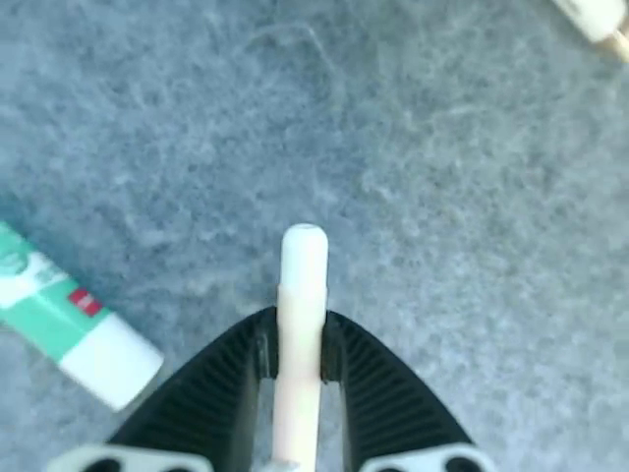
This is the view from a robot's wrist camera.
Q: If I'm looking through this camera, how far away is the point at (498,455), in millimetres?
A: 147 mm
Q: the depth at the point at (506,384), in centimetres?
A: 14.3 cm
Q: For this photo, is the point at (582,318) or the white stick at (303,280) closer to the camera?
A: the white stick at (303,280)
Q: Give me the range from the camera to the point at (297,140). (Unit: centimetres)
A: 12.9 cm
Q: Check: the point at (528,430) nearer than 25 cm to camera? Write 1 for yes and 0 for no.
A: 1
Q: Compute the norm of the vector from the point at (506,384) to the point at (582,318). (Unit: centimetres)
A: 3.2 cm
